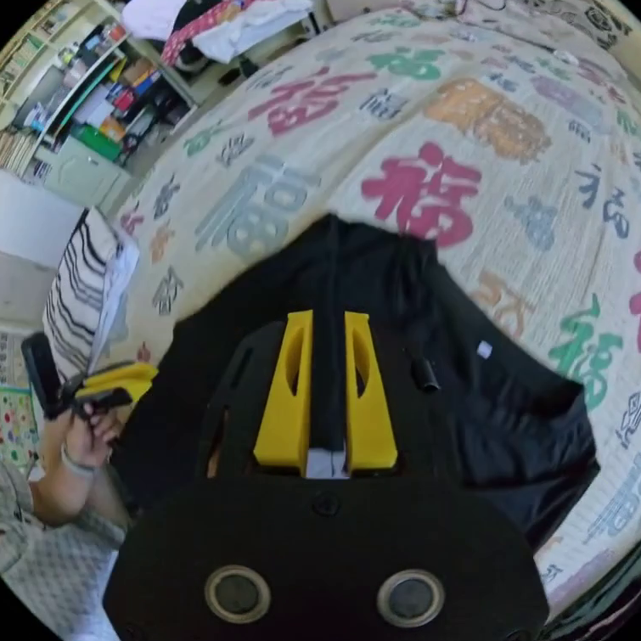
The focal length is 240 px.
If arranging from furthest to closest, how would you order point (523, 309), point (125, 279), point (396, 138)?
point (125, 279)
point (396, 138)
point (523, 309)

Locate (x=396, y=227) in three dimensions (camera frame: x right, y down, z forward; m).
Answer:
(0.104, -0.128, 0.303)

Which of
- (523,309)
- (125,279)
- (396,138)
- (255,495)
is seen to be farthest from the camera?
(125,279)

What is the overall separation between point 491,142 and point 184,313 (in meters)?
0.622

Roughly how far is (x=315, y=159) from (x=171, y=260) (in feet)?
1.118

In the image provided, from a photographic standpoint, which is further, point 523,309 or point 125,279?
point 125,279

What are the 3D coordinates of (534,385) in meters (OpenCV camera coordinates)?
(0.267, 0.080, 0.217)

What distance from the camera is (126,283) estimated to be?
0.458 metres

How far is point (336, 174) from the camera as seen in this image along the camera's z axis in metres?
0.341

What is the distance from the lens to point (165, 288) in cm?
42.3

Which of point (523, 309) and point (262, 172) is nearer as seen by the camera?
point (523, 309)

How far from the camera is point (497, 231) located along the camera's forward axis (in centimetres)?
25.9

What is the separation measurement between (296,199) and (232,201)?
13.5cm

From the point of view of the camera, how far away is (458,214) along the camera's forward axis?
27.8 centimetres

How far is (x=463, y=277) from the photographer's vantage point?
0.269m

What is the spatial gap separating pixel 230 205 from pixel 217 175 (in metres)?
0.108

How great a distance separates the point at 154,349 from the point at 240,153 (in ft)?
1.452

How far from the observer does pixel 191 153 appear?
47.0cm

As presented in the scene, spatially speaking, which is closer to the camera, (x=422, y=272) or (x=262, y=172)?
(x=422, y=272)

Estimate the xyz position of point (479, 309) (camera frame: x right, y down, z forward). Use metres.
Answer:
(0.199, -0.014, 0.259)

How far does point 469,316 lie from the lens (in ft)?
0.851

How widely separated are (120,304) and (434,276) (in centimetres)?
66.8

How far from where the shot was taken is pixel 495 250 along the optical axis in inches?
10.16
